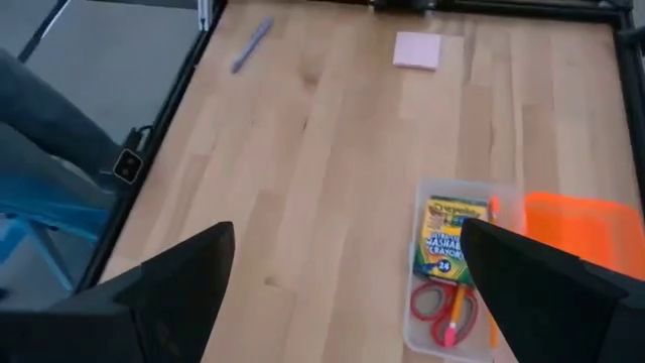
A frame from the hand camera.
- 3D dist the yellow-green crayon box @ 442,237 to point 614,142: 31.5 centimeters
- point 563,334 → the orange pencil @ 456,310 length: 35.9 centimeters
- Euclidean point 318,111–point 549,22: 44.3 centimeters
